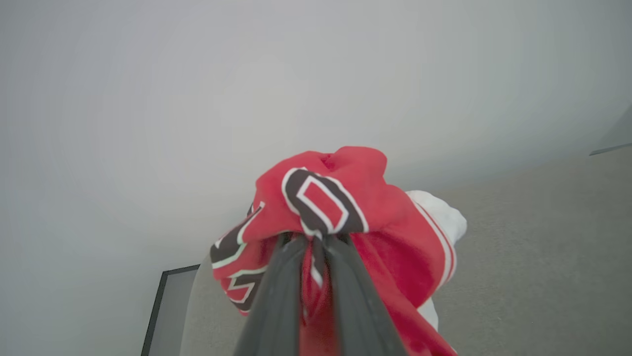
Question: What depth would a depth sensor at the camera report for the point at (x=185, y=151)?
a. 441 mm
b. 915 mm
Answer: a

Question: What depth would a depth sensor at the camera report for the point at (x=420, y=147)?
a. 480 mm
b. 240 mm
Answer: a

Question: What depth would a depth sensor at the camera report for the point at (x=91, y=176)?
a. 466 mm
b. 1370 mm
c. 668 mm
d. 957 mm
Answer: a

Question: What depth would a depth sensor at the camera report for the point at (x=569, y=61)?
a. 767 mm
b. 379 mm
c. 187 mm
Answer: b

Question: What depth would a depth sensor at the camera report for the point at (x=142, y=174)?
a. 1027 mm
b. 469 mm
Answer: b

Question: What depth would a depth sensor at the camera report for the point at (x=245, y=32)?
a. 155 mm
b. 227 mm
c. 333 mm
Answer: c

